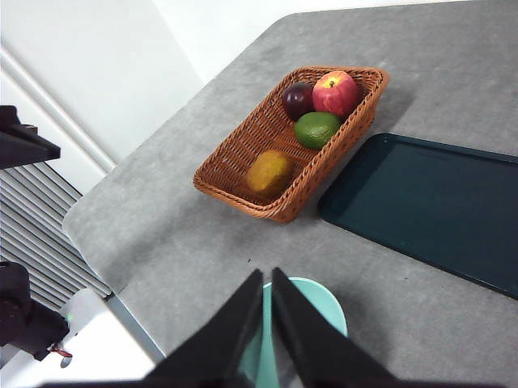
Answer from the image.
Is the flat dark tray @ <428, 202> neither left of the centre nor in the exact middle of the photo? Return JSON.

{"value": "yes"}

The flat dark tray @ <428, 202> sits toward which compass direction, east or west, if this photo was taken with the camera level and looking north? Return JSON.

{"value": "east"}

